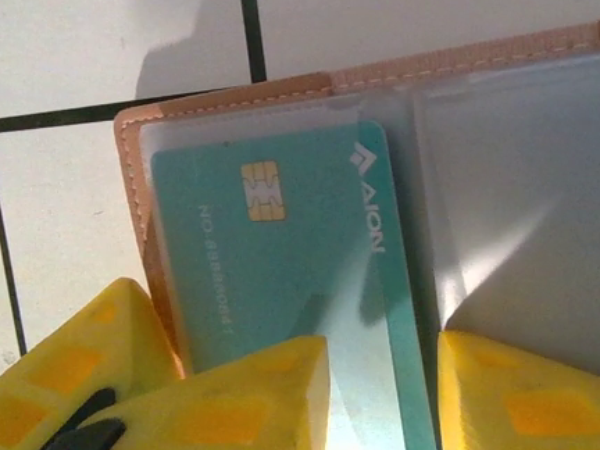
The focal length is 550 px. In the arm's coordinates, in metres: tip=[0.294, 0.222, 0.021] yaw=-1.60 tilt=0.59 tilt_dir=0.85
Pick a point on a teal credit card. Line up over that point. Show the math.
Teal credit card: pixel (274, 238)
Spot straight below the gripper: (388, 355)
Error right in the image ≈ -0.022 m
Error up in the image ≈ 0.019 m
Image right, in the arm's axes = (cos(yaw), sin(yaw)) = (cos(-1.60), sin(-1.60)) = (-0.029, -1.000)
Image up, in the arm's axes = (-sin(yaw), cos(yaw)) = (1.000, -0.029)
Move = error right × image right + error up × image up = -0.022 × (-0.029, -1.000) + 0.019 × (1.000, -0.029) = (0.020, 0.021) m
Goal = tip + move = (0.294, 0.222) + (0.020, 0.021) = (0.314, 0.243) m
Distance to move = √(0.020² + 0.021²) = 0.029 m
Lined up before the move (within 0.02 m)? 0.029 ≥ 0.02, so no
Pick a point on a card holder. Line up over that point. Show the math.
Card holder: pixel (509, 54)
Spot straight below the gripper: (388, 355)
Error right in the image ≈ 0.020 m
Error up in the image ≈ 0.052 m
Image right, in the arm's axes = (cos(yaw), sin(yaw)) = (cos(-1.60), sin(-1.60)) = (-0.029, -1.000)
Image up, in the arm's axes = (-sin(yaw), cos(yaw)) = (1.000, -0.029)
Move = error right × image right + error up × image up = 0.020 × (-0.029, -1.000) + 0.052 × (1.000, -0.029) = (0.051, -0.022) m
Goal = tip + move = (0.294, 0.222) + (0.051, -0.022) = (0.345, 0.200) m
Distance to move = √(0.051² + (-0.022)²) = 0.056 m
Lined up before the move (within 0.02 m)? 0.056 ≥ 0.02, so no
